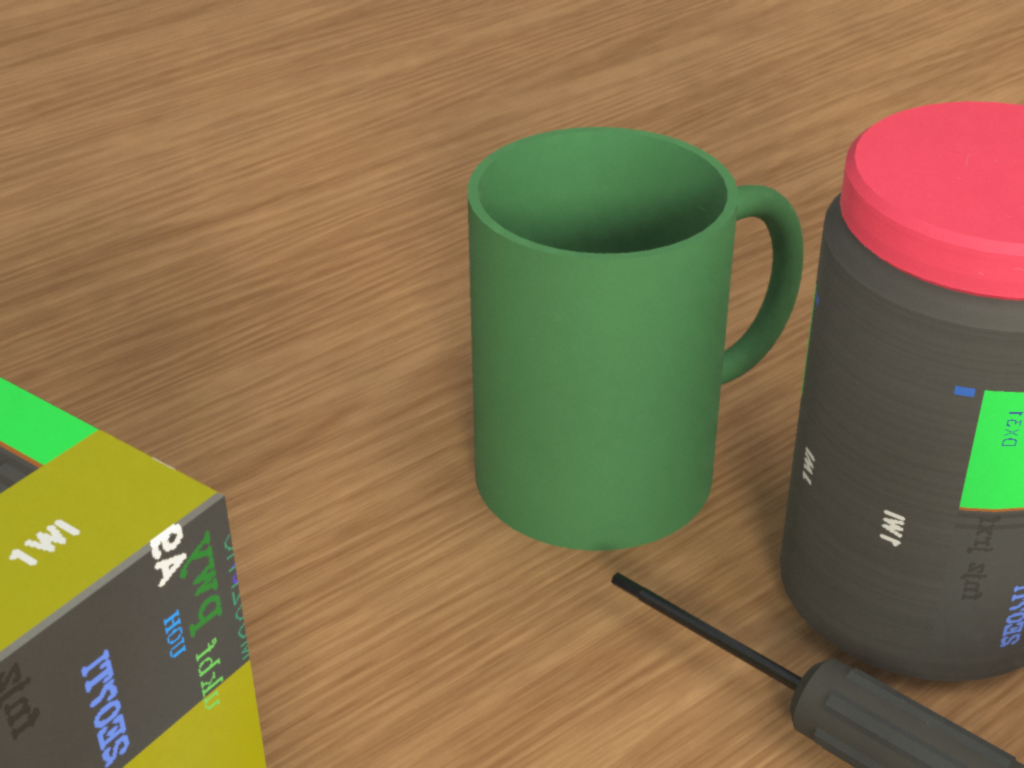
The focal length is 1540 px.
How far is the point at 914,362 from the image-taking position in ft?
1.198

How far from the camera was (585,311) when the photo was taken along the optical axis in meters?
0.419

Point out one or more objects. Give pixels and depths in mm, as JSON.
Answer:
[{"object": "mug", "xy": [609, 329], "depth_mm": 422}]

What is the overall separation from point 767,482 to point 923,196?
0.155 m

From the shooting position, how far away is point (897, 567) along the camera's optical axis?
0.400 metres

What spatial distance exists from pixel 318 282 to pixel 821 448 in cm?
25.2

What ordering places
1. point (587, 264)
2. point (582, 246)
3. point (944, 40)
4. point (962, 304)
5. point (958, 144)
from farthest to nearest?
point (944, 40)
point (582, 246)
point (587, 264)
point (958, 144)
point (962, 304)

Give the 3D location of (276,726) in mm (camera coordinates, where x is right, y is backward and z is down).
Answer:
(-63, -415, 92)

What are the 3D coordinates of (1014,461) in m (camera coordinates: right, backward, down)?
(0.122, -0.373, 0.019)

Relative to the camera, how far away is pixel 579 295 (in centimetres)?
41.6

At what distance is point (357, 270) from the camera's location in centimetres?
60.1

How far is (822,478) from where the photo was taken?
0.408 meters

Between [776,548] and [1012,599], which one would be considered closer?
[1012,599]

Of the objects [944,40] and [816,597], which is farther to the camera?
[944,40]

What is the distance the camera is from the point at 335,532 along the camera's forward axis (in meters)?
0.478

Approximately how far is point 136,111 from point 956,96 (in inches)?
15.03

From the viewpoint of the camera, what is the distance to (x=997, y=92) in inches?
28.49

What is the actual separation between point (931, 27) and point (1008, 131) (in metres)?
0.424
